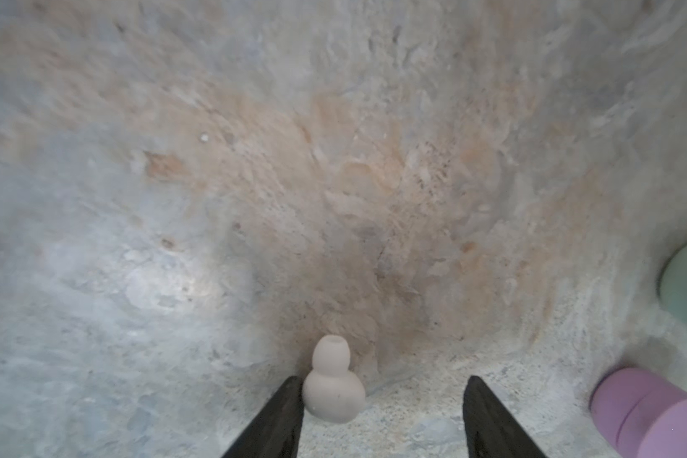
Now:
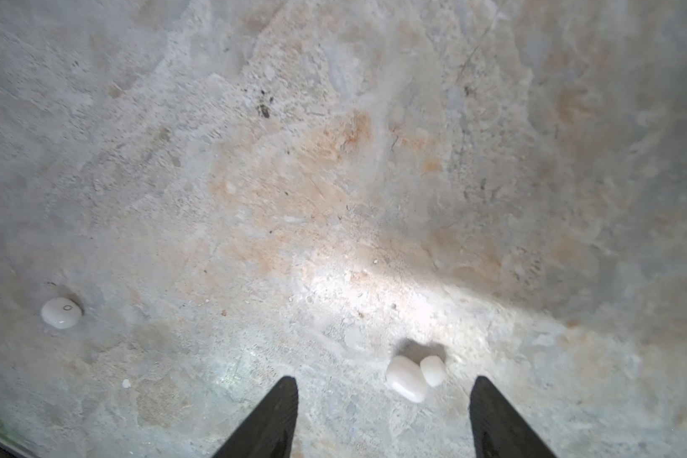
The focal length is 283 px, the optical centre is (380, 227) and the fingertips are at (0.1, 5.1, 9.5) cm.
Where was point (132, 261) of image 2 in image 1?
out of view
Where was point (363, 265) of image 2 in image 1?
[176, 143]
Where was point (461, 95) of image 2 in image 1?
out of view
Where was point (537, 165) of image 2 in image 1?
[462, 27]
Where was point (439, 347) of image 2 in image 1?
[309, 289]
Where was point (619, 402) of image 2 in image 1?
[494, 331]
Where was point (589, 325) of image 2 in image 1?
[482, 247]
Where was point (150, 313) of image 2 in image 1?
out of view
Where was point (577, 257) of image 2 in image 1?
[484, 163]
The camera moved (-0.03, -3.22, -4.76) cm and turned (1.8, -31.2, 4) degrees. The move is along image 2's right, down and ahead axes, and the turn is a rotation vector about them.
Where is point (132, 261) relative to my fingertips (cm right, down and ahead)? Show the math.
In image 1: out of view, so can't triangulate
Estimated depth ≈ 17.6 cm
Right of the camera ≈ -15.5 cm
Down from the camera ≈ 1.9 cm
From the fingertips = (right, down, depth) - fingertips = (-15.5, 1.9, 17.6) - (0.1, 5.1, 9.5) = (-15.6, -3.2, 8.1) cm
Is that point where the fingertips would close? no
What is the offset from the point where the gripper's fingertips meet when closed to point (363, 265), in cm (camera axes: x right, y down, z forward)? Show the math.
In image 1: (176, 143)
Lens distortion: small
With the camera's turn undone = (176, 143) rotated by (-1.8, 31.2, -4) degrees = (354, 174)
Shift in y = 174 - 265 = -91 px
Pixels from centre = 174 - 227 = -53 px
Depth = (focal length * move down - pixels from centre * move ahead) / shift = (283 * (-3.22) - (-53) * (-4.76)) / (-91) = (-911.26 - 252.28) / (-91) = -1163.54 / (-91) = 12.8 cm
Right of the camera = (x - centre x) * depth / focal length = (363 - 380) * 12.8 / 283 = -0.8 cm
Down from the camera = (y - centre y) * depth / focal length = (265 - 227) * 12.8 / 283 = 1.7 cm
From the fingertips = (right, down, depth) - fingertips = (-0.8, 1.7, 12.8) - (0.1, 5.1, 9.5) = (-0.9, -3.4, 3.3) cm
Is that point where the fingertips would close? no
